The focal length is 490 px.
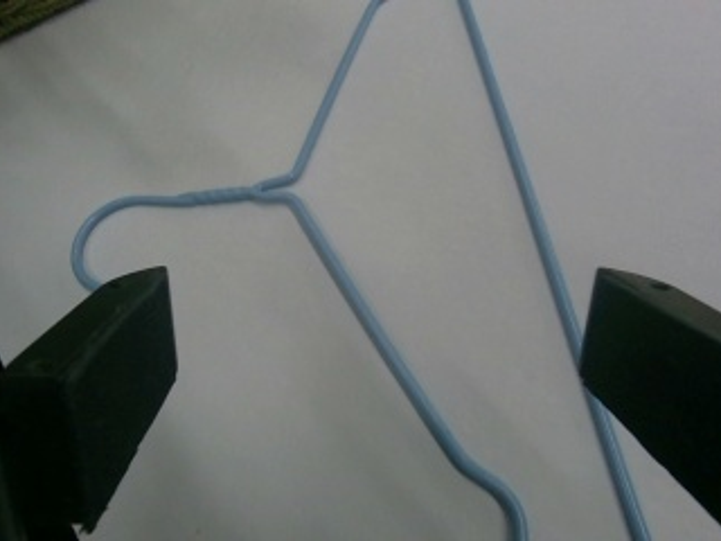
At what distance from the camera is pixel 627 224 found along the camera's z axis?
205mm

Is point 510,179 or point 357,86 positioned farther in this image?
point 357,86

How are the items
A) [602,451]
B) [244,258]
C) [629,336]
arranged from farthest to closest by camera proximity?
[244,258] > [602,451] > [629,336]

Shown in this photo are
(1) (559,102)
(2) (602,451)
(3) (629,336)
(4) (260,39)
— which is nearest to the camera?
(3) (629,336)

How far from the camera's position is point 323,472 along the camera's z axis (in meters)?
0.167

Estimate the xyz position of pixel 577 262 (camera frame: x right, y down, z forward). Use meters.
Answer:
(0.086, -0.003, 0.199)

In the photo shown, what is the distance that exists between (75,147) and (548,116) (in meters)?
0.231

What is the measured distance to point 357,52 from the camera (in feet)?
0.846

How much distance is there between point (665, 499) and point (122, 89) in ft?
0.971

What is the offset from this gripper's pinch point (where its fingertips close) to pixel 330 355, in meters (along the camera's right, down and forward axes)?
(-0.014, 0.026, 0.073)

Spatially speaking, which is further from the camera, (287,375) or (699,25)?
(699,25)

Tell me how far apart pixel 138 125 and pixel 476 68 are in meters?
0.173

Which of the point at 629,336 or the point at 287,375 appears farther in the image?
the point at 287,375

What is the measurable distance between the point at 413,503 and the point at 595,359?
3.70 inches

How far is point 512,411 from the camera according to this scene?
0.572ft

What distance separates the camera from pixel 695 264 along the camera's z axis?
7.72 inches

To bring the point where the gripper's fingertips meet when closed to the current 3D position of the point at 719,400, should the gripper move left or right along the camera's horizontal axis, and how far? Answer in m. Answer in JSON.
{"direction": "right", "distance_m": 0.047}

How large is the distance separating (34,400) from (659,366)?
91 millimetres

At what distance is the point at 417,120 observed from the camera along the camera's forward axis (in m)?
0.236

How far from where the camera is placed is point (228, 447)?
172 mm

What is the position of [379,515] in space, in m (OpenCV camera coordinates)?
(0.006, 0.080, 0.161)

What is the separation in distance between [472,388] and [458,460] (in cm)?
2.5

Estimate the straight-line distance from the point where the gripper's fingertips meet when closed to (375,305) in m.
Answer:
0.082

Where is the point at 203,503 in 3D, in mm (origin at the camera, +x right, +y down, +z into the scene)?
(-54, 80, 164)

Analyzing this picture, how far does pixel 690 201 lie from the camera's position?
209 millimetres

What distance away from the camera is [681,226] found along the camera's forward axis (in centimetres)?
20.4

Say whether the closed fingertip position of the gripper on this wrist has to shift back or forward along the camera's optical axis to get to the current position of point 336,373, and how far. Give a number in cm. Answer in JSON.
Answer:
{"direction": "forward", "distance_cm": 7.0}
